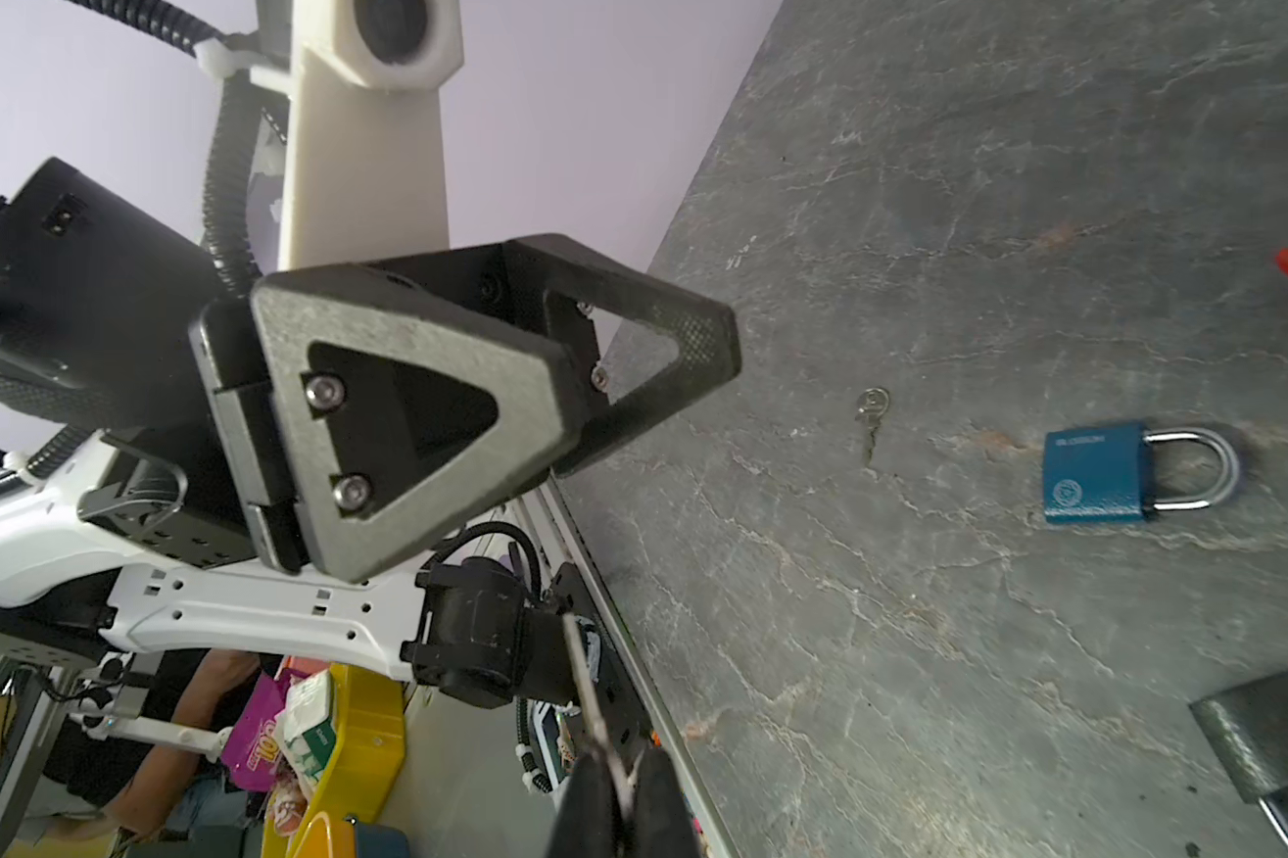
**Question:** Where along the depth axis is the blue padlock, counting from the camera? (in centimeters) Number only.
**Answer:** 26.2

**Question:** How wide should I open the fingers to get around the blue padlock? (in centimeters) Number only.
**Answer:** 3.6

